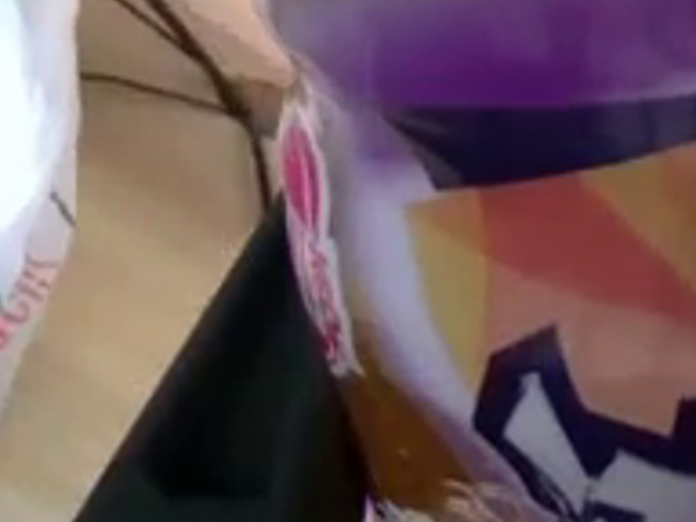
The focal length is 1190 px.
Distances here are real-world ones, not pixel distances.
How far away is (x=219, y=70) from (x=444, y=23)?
52.8 centimetres

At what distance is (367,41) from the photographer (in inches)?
2.59

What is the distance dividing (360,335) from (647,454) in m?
0.021

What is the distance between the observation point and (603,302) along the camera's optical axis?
0.221ft

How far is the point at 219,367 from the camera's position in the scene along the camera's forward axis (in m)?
0.093

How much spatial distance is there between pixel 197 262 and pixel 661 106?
0.420 meters

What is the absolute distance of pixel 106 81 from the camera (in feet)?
1.774

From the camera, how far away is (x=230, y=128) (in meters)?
0.549

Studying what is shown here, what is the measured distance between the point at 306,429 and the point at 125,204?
0.406m

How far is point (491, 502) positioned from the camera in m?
0.080

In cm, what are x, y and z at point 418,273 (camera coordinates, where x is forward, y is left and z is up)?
(7.3, -0.4, -0.1)

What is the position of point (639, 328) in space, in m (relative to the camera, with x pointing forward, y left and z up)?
(0.067, -0.017, -0.004)

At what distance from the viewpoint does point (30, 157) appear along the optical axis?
36.7 centimetres

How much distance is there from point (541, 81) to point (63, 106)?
1.108ft

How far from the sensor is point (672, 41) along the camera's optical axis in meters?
0.058

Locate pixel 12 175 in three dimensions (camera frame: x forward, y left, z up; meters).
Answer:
(0.364, 0.095, 0.025)

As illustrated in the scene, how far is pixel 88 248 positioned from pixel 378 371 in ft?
1.280

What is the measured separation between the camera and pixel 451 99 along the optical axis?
0.211 feet
